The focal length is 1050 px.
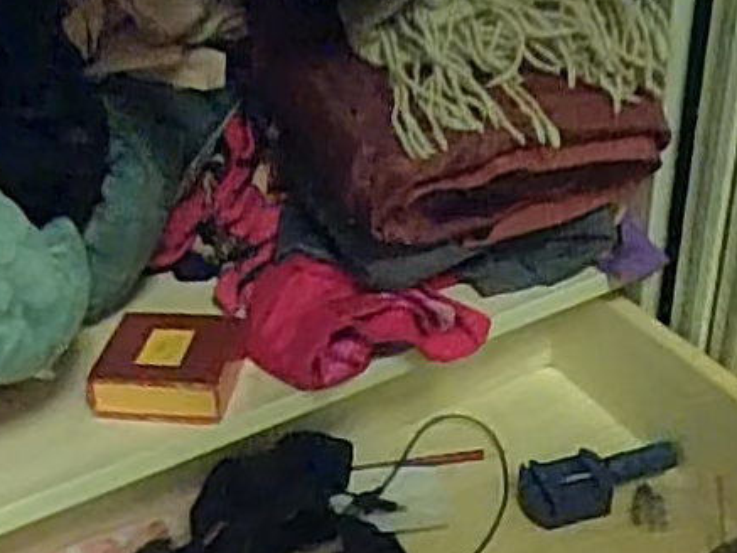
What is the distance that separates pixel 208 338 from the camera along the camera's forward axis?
653 millimetres

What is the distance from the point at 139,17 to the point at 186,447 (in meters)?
0.275

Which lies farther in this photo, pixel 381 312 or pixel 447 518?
pixel 447 518

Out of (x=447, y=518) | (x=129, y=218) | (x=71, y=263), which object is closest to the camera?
(x=71, y=263)

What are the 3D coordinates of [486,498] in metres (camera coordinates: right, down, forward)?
(0.082, 0.154, 0.733)

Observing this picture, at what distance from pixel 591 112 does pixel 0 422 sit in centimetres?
39.9

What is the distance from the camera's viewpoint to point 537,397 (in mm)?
829

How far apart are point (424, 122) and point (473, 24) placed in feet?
0.323

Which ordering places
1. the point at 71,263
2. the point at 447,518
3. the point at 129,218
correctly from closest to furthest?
the point at 71,263, the point at 129,218, the point at 447,518

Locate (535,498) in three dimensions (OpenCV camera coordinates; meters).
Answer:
(0.112, 0.149, 0.708)

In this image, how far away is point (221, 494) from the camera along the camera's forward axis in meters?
0.692

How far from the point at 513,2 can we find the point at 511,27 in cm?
2.3

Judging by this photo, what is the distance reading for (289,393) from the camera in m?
0.646

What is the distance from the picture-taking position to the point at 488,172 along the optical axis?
61.3 cm

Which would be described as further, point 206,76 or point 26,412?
point 206,76

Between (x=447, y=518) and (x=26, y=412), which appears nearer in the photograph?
(x=26, y=412)

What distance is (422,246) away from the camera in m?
0.652

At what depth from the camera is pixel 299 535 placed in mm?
694

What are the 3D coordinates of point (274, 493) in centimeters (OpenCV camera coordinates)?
(-6.3, 14.4, 70.0)

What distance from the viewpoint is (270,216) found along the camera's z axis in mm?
731

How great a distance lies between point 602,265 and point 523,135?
164mm

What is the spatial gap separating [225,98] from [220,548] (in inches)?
12.30

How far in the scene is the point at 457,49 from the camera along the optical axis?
65.5cm
